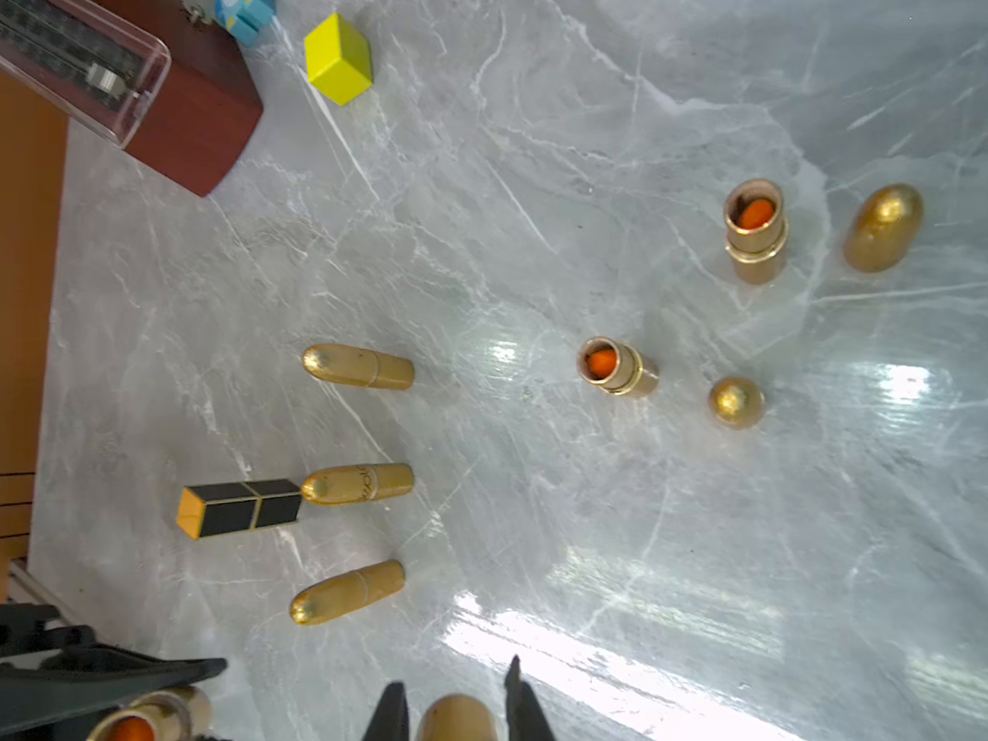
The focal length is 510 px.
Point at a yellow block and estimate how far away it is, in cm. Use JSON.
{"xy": [340, 69], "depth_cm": 31.5}
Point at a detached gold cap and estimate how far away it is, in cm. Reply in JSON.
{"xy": [371, 480], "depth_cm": 27.0}
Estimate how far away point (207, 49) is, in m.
0.380
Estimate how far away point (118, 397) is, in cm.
49.8
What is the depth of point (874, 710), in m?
0.185
